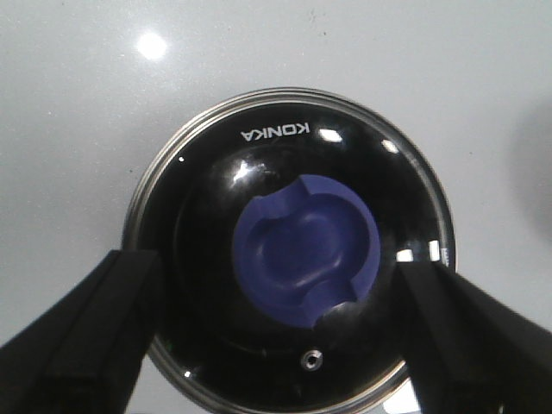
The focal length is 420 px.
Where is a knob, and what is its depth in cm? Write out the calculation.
Pixel: (305, 249)
Endpoints: (239, 284), (373, 217)
Size in pixels = √((373 − 239)² + (284 − 217)²) = 150 px
Real size ≈ 6.1 cm
Distance = focal length × real size ÷ size in pixels = 420 × 6.1 ÷ 150 = 17.1 cm
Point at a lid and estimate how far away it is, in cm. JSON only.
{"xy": [284, 138], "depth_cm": 21.7}
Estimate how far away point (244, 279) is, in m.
0.168
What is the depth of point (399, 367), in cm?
21.3
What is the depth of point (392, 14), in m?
0.333
